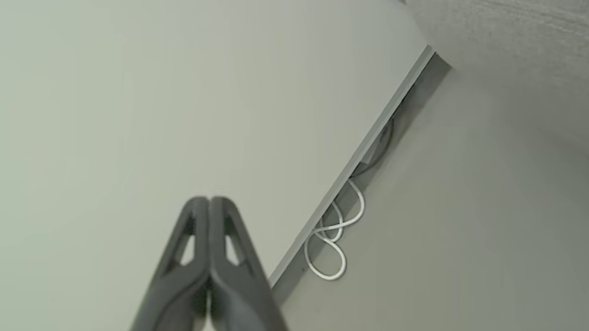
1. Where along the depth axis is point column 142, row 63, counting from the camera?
25.9 in or so.
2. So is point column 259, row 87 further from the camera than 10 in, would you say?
Yes
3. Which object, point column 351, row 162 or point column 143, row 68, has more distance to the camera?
Point column 351, row 162 is more distant.
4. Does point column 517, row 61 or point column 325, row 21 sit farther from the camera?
Point column 325, row 21 is further away.
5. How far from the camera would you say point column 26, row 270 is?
Close to 29.4 in.
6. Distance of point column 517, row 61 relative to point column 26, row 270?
Approximately 33.2 in.
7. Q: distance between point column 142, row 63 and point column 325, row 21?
It's about 11.9 in.
